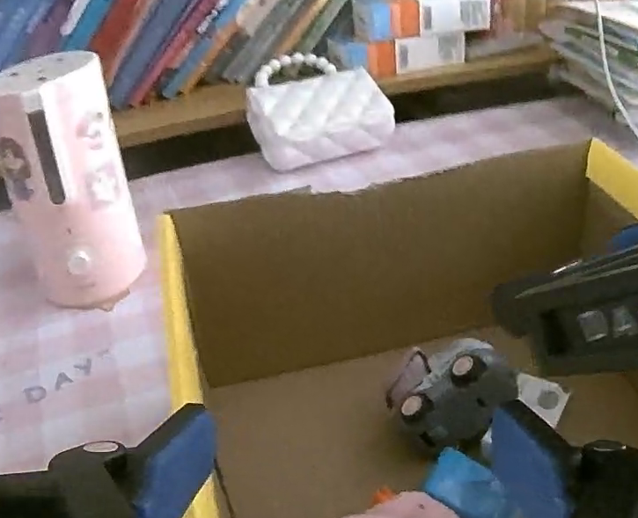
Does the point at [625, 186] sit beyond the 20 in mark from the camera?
no
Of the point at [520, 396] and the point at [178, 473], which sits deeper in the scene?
The point at [520, 396] is the more distant one.
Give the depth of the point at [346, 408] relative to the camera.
Approximately 13.5 in.
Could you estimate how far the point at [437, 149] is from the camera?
Its depth is about 23.6 in.
